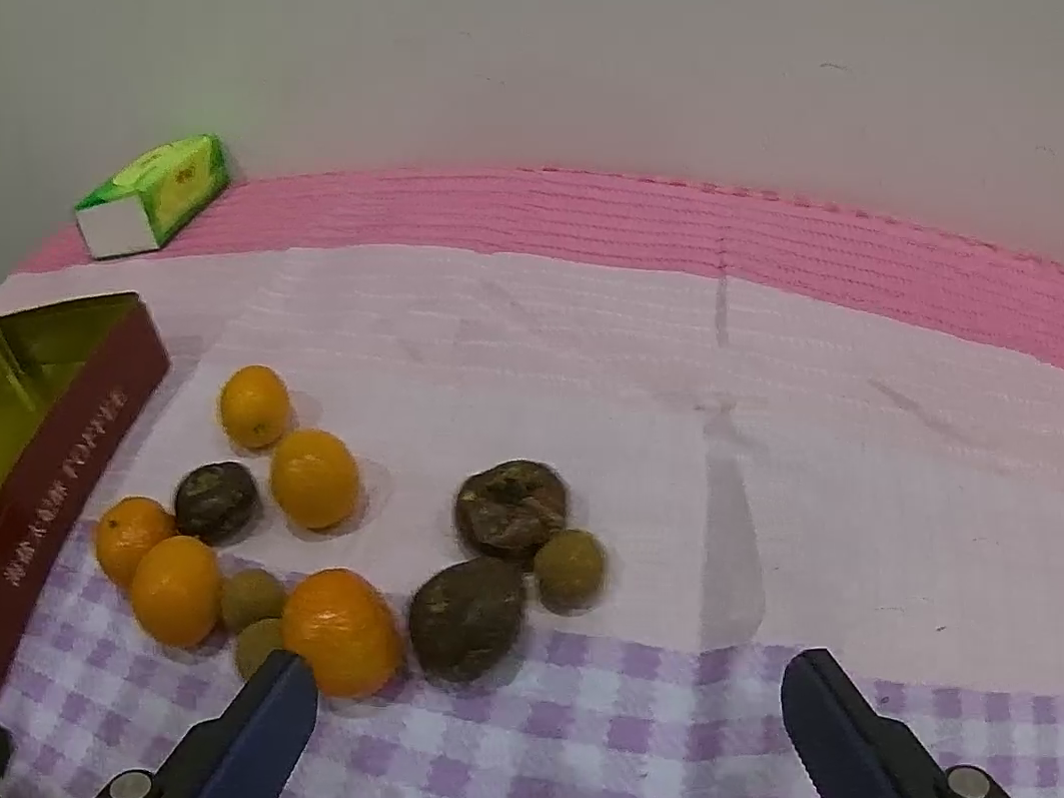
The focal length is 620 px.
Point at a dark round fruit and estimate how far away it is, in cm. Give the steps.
Pixel: (467, 611)
Edges: (466, 561), (466, 682)
Size in pixels = 682 - 561 = 121 px
Actual size: about 3.9 cm
Distance = focal length * actual size / size in pixels = 620 * 3.9 / 121 = 20.0 cm
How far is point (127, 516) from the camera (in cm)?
20.4
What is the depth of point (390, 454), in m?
0.263
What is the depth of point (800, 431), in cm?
26.8
